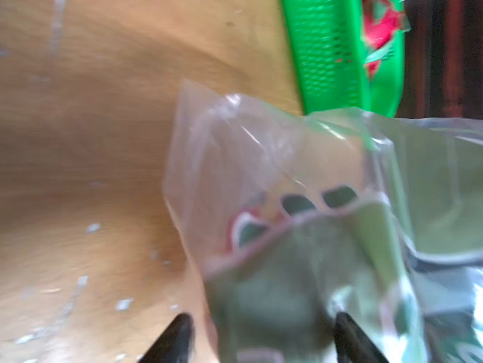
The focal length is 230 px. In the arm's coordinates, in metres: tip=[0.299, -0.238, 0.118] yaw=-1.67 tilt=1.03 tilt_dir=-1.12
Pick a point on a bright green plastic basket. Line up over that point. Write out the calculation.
Bright green plastic basket: at (322, 5)
Spot straight below the gripper: (129, 272)
Error right in the image ≈ 0.173 m
Error up in the image ≈ 0.242 m
Image right, in the arm's axes = (cos(yaw), sin(yaw)) = (cos(-1.67), sin(-1.67)) = (-0.099, -0.995)
Image up, in the arm's axes = (-sin(yaw), cos(yaw)) = (0.995, -0.099)
Move = error right × image right + error up × image up = 0.173 × (-0.099, -0.995) + 0.242 × (0.995, -0.099) = (0.224, -0.196) m
Goal = tip + move = (0.299, -0.238) + (0.224, -0.196) = (0.523, -0.434) m
Length of the move = √(0.224² + (-0.196)²) = 0.298 m
Already lined up (within 0.02 m)? 0.298 ≥ 0.02, so no
